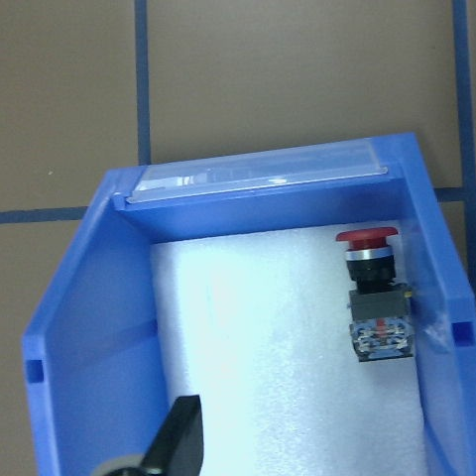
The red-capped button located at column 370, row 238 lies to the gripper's right.
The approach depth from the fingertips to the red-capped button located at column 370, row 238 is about 5.9 in.
